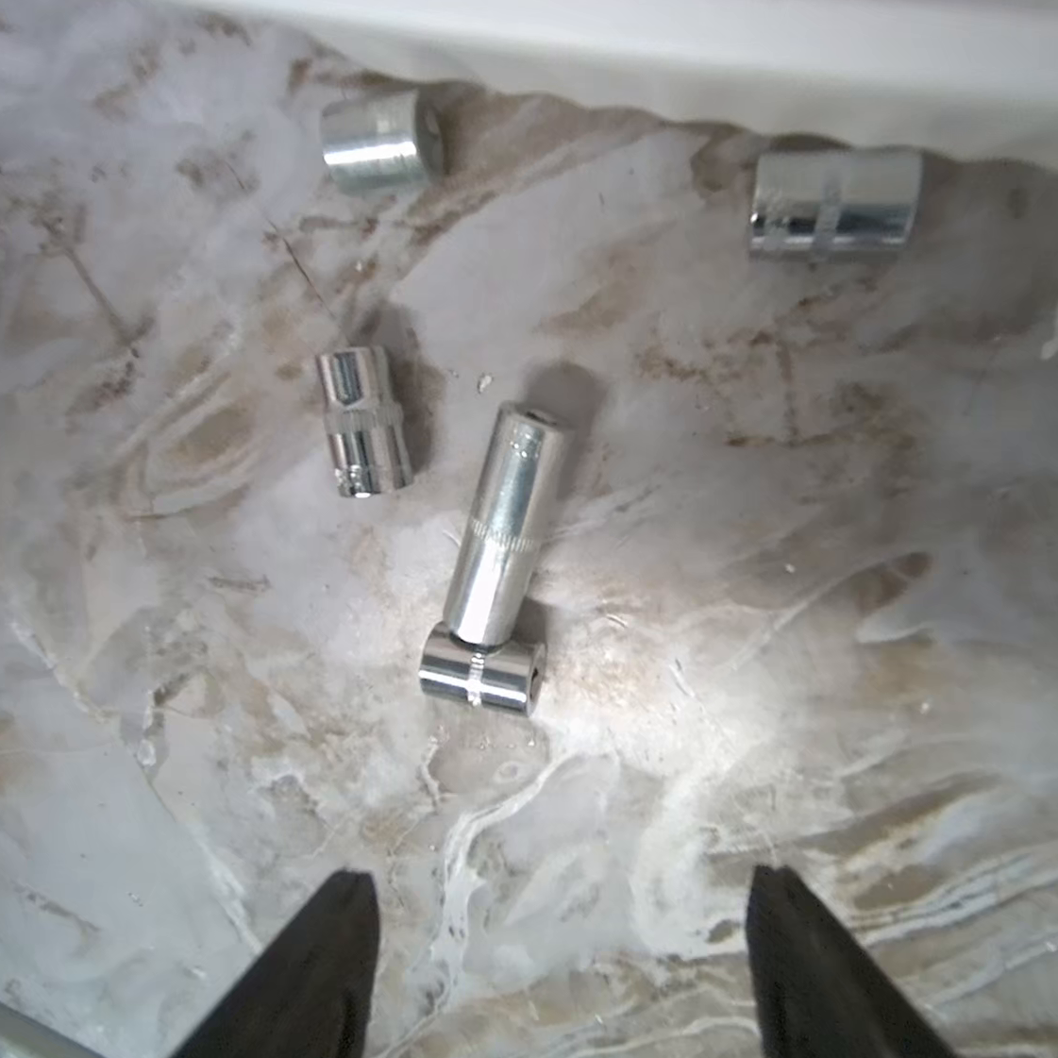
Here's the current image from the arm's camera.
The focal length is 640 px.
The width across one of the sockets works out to 0.016m.
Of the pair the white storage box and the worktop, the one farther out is the worktop.
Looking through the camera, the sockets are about 0.134m away.
